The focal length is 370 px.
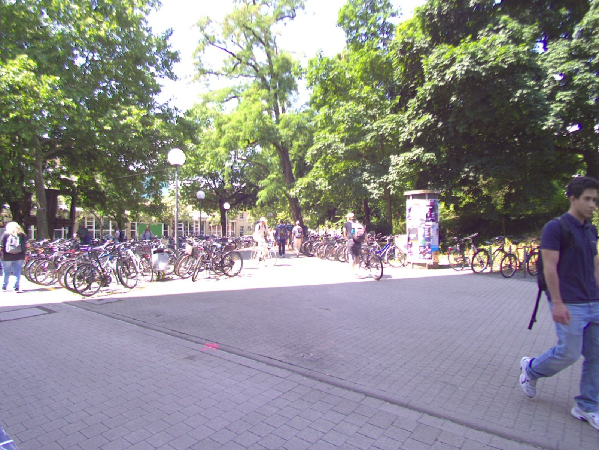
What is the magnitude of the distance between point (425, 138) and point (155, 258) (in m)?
10.9

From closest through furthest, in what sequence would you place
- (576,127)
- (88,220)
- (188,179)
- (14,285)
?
1. (14,285)
2. (576,127)
3. (188,179)
4. (88,220)

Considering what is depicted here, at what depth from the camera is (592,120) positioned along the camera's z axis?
1313cm

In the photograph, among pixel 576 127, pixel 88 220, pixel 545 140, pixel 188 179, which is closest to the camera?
pixel 545 140

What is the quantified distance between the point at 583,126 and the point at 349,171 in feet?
26.4

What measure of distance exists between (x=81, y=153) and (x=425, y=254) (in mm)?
20543

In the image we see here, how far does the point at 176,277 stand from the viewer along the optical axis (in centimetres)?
1046

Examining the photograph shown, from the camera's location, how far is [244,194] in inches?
1731

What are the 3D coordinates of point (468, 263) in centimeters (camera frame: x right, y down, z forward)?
(585, 128, 1349)

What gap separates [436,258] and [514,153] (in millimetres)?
4994

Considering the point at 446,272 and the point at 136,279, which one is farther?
the point at 446,272

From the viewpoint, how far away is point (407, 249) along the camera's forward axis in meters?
14.2

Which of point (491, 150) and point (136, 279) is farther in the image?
point (491, 150)

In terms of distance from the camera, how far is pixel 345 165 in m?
19.2

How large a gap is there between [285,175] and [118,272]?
25512mm

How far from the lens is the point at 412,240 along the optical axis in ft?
41.6

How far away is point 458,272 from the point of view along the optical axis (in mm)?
11089

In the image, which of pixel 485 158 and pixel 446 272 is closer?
pixel 446 272

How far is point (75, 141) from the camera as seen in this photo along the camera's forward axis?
1791 centimetres

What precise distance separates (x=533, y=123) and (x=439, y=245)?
457cm

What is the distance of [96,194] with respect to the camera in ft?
78.0

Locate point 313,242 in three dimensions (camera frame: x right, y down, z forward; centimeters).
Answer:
(67, 86, 1915)

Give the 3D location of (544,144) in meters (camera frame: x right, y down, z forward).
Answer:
(8.21, -2.63, 13.23)
